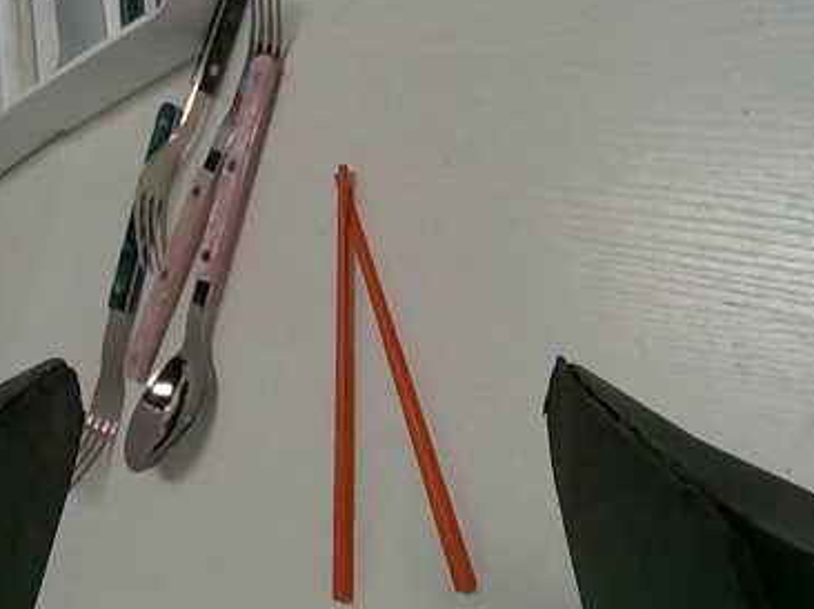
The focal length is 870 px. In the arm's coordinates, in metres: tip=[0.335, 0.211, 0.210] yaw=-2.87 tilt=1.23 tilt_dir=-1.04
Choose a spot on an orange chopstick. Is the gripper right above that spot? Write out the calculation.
Orange chopstick: at (341, 587)
Spot straight below the gripper: (653, 450)
Offset right in the picture ≈ -0.131 m
Offset up in the picture ≈ -0.052 m
Picture right, in the arm's axes = (cos(yaw), sin(yaw)) = (cos(-2.87), sin(-2.87)) = (-0.963, -0.268)
Picture up, in the arm's axes = (-sin(yaw), cos(yaw)) = (0.268, -0.963)
Move = offset right · picture right + offset up · picture up = -0.131 · (-0.963, -0.268) + (-0.052) · (0.268, -0.963) = (0.112, 0.085) m
New position = tip + move = (0.335, 0.211) + (0.112, 0.085) = (0.447, 0.296) m
Length of the move = √(0.112² + 0.085²) = 0.141 m
Lined up (within 0.02 m)? 0.141 ≥ 0.02, so no
